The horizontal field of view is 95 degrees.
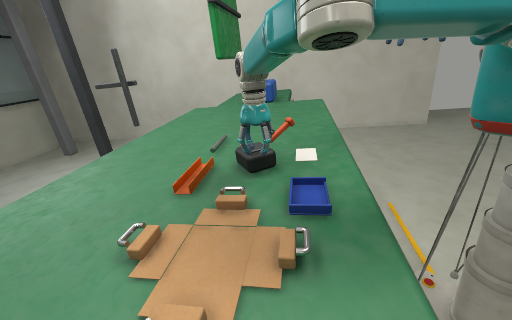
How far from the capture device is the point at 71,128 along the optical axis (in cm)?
478.1

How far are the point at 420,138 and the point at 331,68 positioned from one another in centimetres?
156.6

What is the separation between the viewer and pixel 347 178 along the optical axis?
0.64 metres

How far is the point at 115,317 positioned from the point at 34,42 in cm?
580.8

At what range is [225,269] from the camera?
39.8 centimetres

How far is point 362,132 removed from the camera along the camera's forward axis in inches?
140.53

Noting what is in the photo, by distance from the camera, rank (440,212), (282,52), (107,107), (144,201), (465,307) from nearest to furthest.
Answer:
(282,52) < (144,201) < (465,307) < (440,212) < (107,107)

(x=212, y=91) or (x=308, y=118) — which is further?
(x=212, y=91)

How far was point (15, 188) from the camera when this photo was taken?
297.0 centimetres

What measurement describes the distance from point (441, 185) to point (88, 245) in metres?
2.52

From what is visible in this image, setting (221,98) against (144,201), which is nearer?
(144,201)

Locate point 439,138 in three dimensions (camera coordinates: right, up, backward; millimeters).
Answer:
(2361, 277, -3044)

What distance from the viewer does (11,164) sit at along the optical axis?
151.74 inches

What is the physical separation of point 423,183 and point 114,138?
5.07 m

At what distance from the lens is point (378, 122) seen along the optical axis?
3.76 meters

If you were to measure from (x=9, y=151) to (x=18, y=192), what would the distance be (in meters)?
1.59

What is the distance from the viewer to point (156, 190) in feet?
2.27

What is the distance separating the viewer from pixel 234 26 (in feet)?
7.43

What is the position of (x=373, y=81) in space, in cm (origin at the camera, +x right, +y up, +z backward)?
(175.6, 117.3, -353.5)

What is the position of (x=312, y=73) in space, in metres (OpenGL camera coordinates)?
(0.867, 1.327, -3.630)

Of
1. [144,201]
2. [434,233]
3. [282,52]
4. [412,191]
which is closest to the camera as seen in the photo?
[282,52]

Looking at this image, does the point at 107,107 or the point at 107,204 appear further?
the point at 107,107

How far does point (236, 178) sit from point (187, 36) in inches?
147.54
